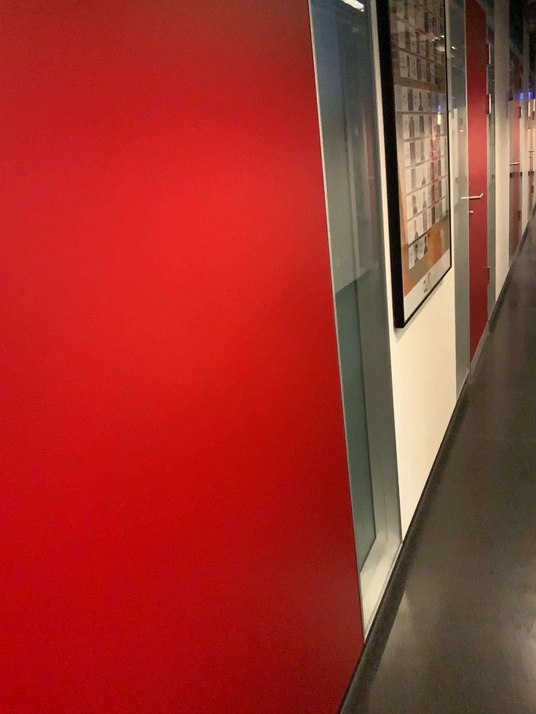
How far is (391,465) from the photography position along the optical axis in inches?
76.7

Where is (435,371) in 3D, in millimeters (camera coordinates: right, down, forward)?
(715, 92, 2527)

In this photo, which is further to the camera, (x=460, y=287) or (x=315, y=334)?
(x=460, y=287)

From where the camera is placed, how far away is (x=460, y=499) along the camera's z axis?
243 centimetres

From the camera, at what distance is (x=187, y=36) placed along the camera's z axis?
0.82m

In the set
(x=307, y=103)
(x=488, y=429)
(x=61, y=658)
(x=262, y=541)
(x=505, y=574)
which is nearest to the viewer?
(x=61, y=658)

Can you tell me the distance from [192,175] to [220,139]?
0.11m

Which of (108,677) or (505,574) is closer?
(108,677)

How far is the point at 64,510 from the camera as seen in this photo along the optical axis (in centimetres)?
64

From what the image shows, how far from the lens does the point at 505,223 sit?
14.9 ft

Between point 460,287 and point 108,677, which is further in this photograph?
point 460,287

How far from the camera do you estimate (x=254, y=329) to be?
40.7 inches

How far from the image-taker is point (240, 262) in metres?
0.98

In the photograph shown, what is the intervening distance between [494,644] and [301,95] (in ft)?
5.13

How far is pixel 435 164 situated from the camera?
7.86 feet

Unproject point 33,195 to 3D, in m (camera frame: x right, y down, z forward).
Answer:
(-0.23, -0.15, 0.59)

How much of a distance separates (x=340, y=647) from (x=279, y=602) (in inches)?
17.0

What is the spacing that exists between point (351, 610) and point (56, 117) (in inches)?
53.8

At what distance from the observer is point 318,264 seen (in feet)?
4.29

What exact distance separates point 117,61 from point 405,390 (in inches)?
60.5

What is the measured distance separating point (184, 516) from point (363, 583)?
1.18m

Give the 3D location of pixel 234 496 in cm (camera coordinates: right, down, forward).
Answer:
(-5, 24, 99)

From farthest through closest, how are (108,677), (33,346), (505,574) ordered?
1. (505,574)
2. (108,677)
3. (33,346)
